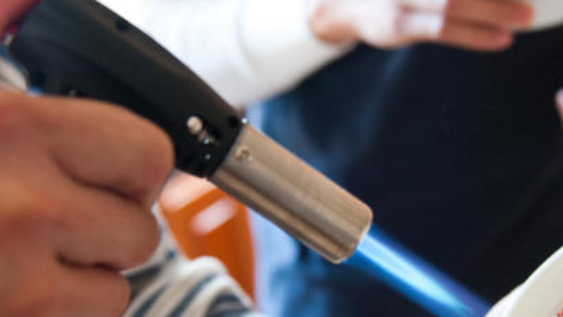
Input: What's the minimum gripper opening that fits around the torch metal nozzle? No need to be exact.
Output: Edge to edge, the torch metal nozzle spans 21 millimetres.
Input: What distance separates the torch metal nozzle from the camera? No need to be exact.
Output: The torch metal nozzle appears at a camera distance of 375 millimetres.
